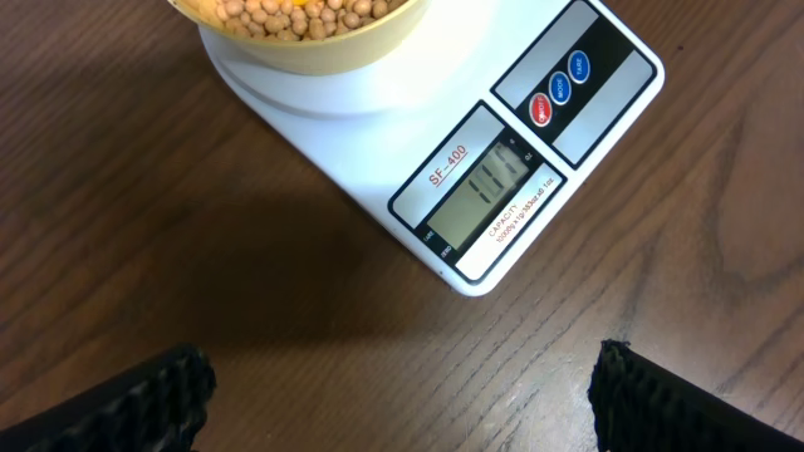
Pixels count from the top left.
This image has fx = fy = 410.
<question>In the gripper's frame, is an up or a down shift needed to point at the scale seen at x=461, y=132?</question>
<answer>Shift up.</answer>
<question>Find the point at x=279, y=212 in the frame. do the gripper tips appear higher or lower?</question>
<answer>In the frame, the gripper tips appear lower than the point at x=279, y=212.</answer>
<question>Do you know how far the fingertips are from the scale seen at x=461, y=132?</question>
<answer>The gap is 12.3 centimeters.</answer>
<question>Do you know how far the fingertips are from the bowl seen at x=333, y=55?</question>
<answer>The gap is 11.4 centimeters.</answer>
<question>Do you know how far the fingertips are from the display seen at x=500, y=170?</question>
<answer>The gap is 11.9 centimeters.</answer>
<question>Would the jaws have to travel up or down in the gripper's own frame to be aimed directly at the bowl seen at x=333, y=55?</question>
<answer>The gripper should go up.</answer>
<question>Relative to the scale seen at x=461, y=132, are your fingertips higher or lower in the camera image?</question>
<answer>In the camera image, the fingertips appear lower than the scale seen at x=461, y=132.</answer>
